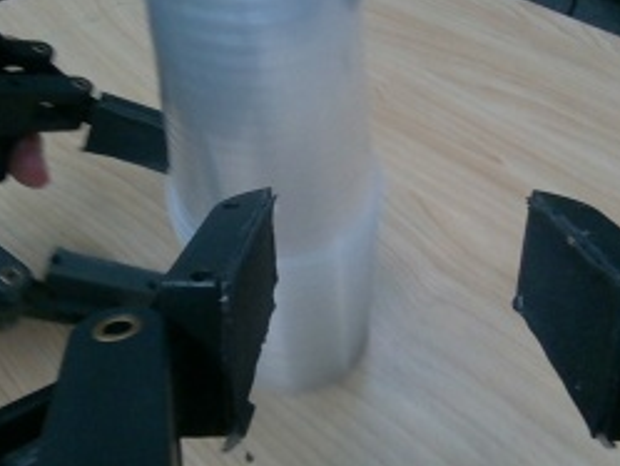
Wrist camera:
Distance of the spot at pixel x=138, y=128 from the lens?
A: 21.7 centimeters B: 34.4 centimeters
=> A
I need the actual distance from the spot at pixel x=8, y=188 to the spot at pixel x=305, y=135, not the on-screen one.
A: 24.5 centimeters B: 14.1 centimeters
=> A
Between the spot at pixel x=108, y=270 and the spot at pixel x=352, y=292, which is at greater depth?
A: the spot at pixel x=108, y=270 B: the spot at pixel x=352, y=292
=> B
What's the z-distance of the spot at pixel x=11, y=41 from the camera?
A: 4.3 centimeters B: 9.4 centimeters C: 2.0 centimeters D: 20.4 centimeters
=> D
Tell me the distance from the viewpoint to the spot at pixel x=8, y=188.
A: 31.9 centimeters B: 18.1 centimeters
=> A
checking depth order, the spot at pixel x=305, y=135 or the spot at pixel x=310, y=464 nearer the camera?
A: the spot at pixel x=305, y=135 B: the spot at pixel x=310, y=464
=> A
